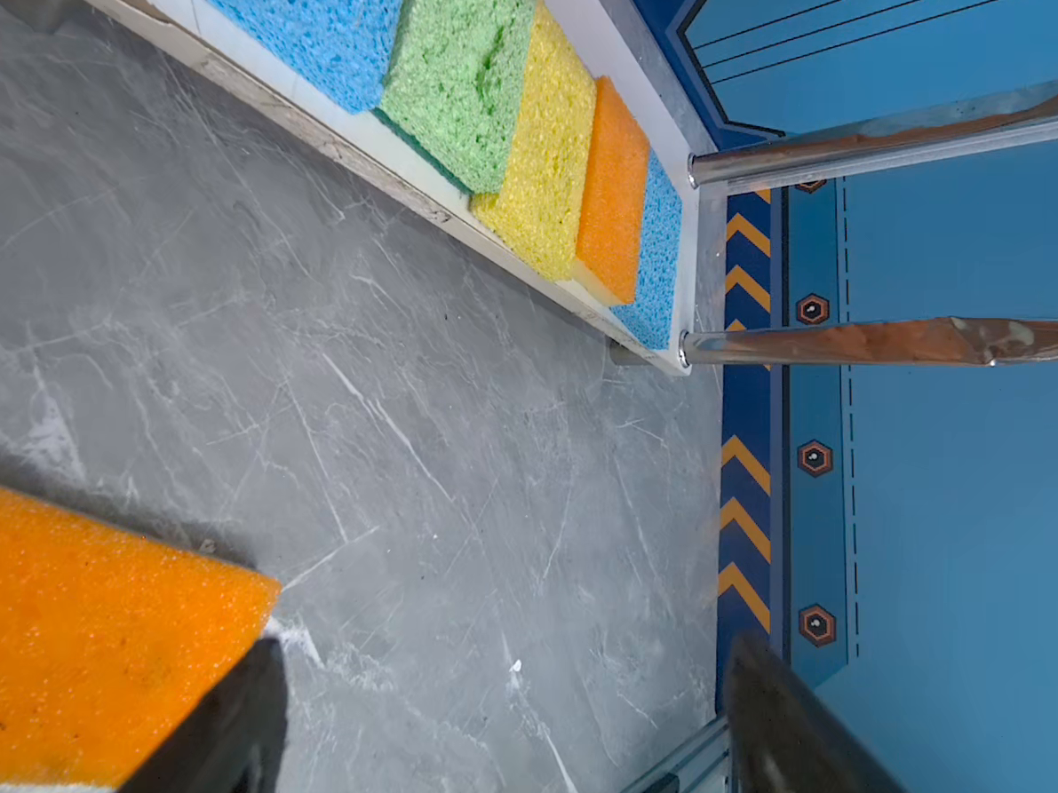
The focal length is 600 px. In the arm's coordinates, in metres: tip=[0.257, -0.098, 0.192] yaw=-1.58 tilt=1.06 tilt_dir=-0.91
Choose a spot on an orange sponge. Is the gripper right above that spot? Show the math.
Orange sponge: at (19, 629)
Where the gripper would land: (77, 541)
Offset right in the picture ~ -0.013 m
Offset up in the picture ~ -0.021 m
Picture right, in the arm's axes = (cos(yaw), sin(yaw)) = (cos(-1.58), sin(-1.58)) = (-0.009, -1.000)
Picture up, in the arm's axes = (-sin(yaw), cos(yaw)) = (1.000, -0.009)
Move = offset right * picture right + offset up * picture up = -0.013 * (-0.009, -1.000) + (-0.021) * (1.000, -0.009) = (-0.021, 0.013) m
Target = tip + move = (0.257, -0.098) + (-0.021, 0.013) = (0.236, -0.085) m
Distance to move = sqrt((-0.021)**2 + 0.013**2) = 0.025 m
Lined up (within 0.02 m)? 0.025 >= 0.02, so no
